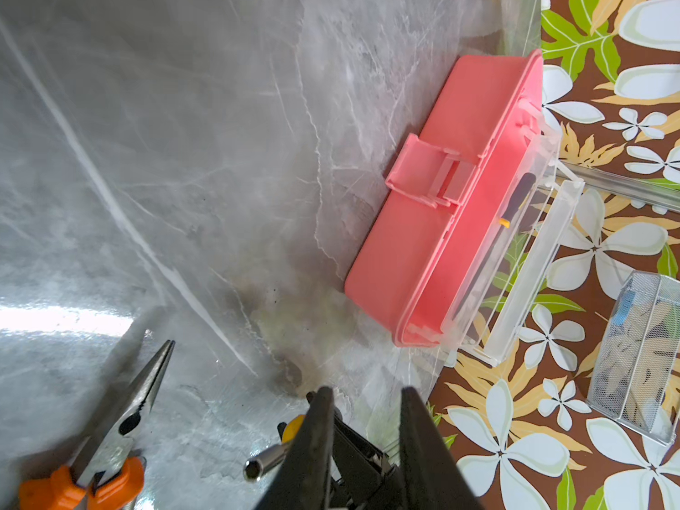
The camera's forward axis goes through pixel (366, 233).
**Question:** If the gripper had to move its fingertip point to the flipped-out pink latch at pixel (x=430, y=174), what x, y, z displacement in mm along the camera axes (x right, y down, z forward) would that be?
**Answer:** 55, -98, 168

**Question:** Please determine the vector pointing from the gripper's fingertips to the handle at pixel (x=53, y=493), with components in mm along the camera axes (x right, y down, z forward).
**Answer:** -142, 61, 46

